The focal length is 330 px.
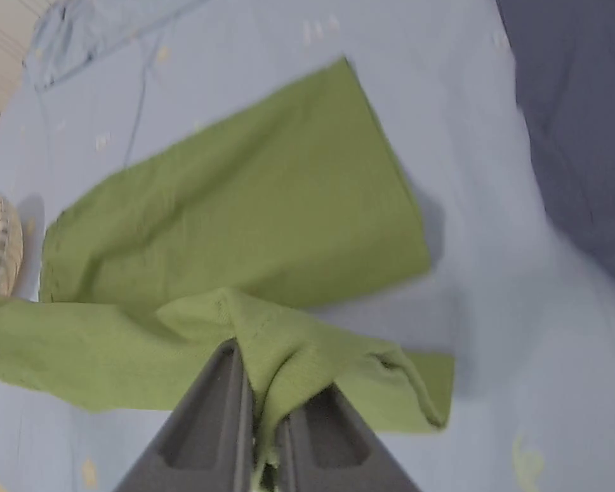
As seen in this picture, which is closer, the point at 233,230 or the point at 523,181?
the point at 523,181

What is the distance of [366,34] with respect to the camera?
322mm

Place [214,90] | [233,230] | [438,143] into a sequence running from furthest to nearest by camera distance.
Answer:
[214,90] → [233,230] → [438,143]

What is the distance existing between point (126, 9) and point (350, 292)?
754mm

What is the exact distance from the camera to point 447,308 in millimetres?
242

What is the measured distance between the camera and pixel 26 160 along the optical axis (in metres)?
0.596

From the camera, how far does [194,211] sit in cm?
33.6

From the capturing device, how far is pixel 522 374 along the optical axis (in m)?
0.211

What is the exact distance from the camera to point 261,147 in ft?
1.065

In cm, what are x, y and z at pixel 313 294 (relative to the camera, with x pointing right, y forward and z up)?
(0.5, 27.3, -3.9)

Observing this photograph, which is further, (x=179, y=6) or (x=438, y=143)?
(x=179, y=6)

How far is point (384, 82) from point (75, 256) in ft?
1.427

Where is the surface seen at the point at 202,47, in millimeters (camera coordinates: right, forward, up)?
(-158, 430, 303)

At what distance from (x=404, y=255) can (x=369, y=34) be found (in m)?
0.250

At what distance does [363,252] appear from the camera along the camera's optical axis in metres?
0.262

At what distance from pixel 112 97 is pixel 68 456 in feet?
1.924

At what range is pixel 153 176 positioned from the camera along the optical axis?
0.378 meters

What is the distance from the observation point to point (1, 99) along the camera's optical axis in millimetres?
1453

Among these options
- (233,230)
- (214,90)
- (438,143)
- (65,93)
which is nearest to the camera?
(438,143)

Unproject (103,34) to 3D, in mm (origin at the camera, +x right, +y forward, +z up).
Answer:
(-474, 569, 481)

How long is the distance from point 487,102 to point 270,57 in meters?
0.260

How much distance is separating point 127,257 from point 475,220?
1.175 feet

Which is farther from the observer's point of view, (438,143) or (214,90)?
(214,90)
